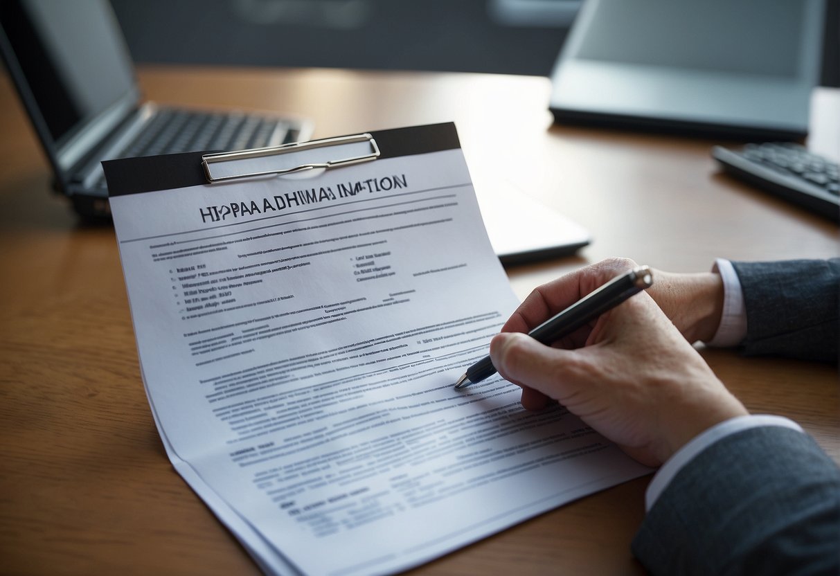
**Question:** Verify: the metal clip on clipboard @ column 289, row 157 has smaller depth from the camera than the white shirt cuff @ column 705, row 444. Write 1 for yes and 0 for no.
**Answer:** 0

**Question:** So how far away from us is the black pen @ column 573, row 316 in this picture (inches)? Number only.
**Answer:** 22.0

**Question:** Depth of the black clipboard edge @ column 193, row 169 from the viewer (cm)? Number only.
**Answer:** 60.3

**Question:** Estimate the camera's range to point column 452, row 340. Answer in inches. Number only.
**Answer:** 24.3

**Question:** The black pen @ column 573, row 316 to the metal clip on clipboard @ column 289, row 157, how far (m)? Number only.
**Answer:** 0.207

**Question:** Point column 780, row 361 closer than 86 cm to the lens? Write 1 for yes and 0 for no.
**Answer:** 1

